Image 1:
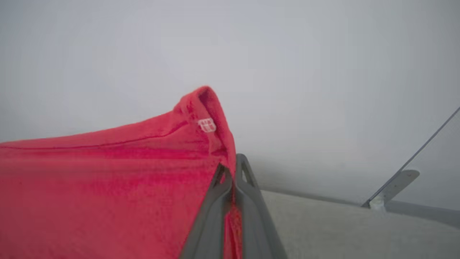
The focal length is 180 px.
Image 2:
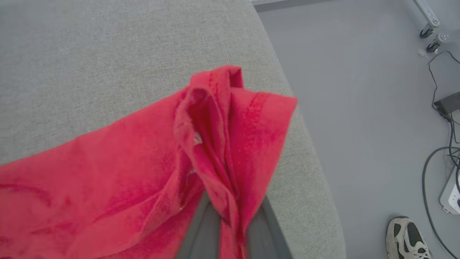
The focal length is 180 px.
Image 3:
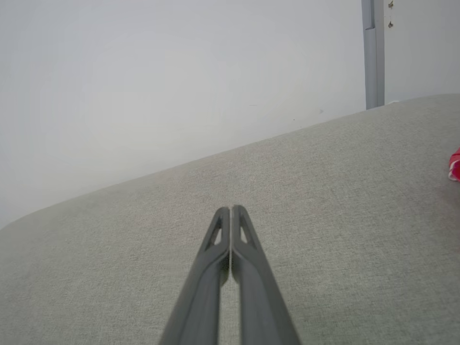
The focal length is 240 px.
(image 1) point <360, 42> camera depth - 23 centimeters
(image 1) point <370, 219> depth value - 26 centimeters
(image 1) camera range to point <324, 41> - 24 centimeters
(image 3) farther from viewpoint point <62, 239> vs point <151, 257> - point <62, 239>
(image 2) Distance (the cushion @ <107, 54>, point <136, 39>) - 4 centimeters
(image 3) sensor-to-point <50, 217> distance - 48 centimeters
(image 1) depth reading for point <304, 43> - 24 centimeters
